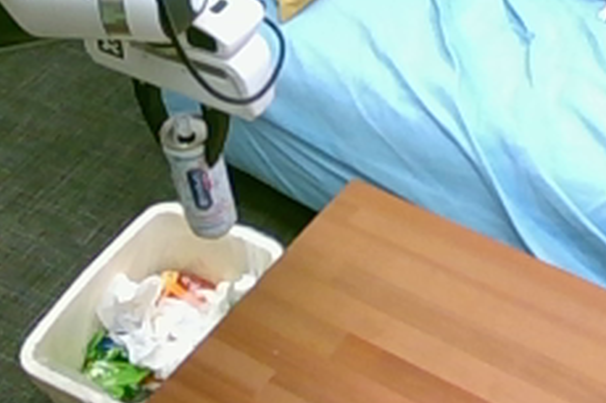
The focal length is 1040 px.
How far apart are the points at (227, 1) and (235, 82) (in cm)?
7.3
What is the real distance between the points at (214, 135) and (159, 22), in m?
0.246
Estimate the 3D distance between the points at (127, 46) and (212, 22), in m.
0.123
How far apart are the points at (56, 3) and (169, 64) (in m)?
0.197
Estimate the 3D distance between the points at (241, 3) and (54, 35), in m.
0.183
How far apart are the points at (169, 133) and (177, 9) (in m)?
0.308
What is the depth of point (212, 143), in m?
1.046
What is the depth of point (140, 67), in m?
1.008
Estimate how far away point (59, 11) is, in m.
0.800
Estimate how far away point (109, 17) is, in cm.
80.2
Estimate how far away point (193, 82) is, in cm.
98.4
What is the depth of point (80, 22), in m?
0.807
